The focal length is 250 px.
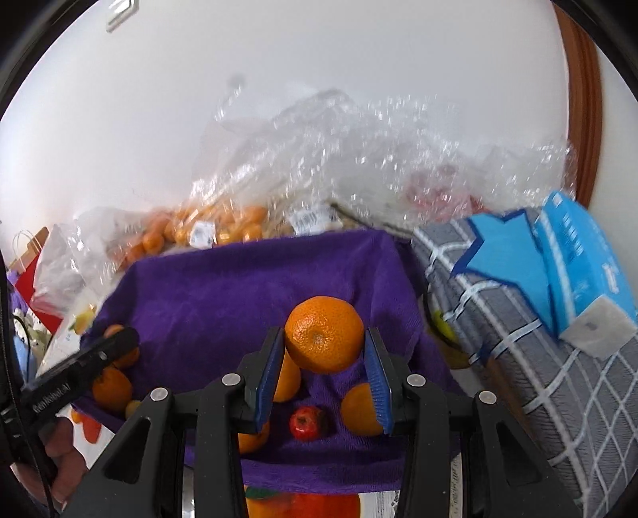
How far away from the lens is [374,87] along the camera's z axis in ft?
0.86

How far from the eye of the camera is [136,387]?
0.526ft

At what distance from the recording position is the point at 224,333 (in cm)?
20.5

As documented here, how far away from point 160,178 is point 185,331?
0.33m

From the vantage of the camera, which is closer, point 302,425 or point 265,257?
point 302,425

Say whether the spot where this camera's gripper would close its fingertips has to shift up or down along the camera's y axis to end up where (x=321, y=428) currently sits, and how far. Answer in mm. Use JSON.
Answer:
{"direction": "down", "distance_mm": 56}

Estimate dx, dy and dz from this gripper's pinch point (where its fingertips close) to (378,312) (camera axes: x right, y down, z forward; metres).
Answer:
(0.039, -0.006, 0.049)

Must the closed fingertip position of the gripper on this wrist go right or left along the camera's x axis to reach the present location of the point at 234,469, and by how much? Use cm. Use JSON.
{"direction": "left", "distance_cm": 2.3}

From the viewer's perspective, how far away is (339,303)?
4.78 inches

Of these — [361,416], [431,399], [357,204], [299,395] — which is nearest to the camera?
[431,399]

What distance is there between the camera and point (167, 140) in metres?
0.32

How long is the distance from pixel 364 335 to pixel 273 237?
0.618ft

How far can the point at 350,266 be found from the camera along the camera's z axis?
0.23m

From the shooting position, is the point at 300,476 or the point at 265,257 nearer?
the point at 300,476

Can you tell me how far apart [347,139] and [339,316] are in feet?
0.86

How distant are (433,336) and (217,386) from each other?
0.561 ft

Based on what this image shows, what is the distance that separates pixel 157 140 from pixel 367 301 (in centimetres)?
43.3

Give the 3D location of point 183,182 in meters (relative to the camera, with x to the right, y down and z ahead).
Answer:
(-0.251, -0.159, 0.366)

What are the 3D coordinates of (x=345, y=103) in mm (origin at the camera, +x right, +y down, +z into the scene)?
(29, -229, 275)

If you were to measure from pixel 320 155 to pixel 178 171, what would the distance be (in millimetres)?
261

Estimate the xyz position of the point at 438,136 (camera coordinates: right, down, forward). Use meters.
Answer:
(0.156, -0.184, 0.269)

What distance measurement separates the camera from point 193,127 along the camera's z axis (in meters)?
0.30

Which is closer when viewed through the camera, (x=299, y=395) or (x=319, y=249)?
(x=299, y=395)

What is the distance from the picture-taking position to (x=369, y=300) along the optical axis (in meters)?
0.20

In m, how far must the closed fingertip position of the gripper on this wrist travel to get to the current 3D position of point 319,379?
0.05

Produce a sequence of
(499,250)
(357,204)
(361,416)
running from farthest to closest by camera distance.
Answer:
(357,204), (499,250), (361,416)

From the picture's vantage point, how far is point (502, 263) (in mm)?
165
